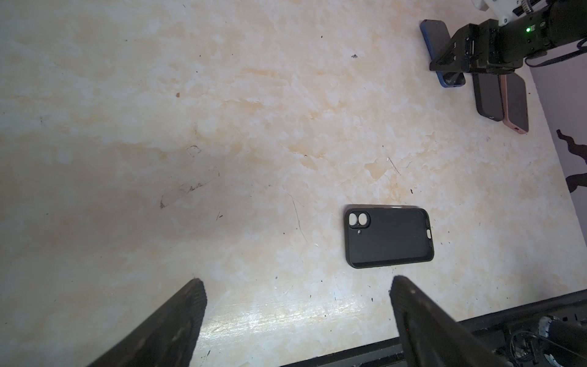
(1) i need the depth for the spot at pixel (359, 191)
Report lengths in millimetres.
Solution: The depth is 306 mm.
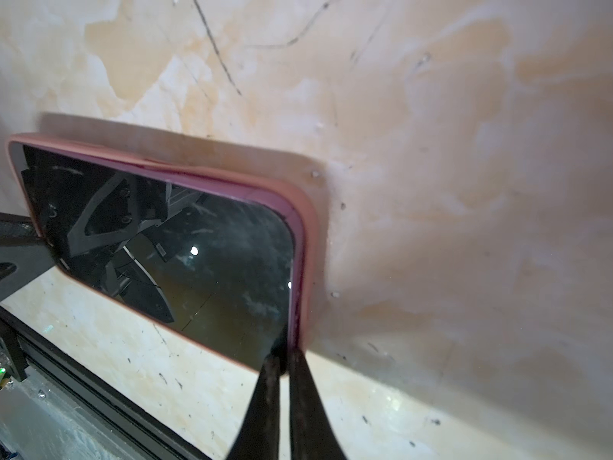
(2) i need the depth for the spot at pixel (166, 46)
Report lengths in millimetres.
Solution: The depth is 78 mm.
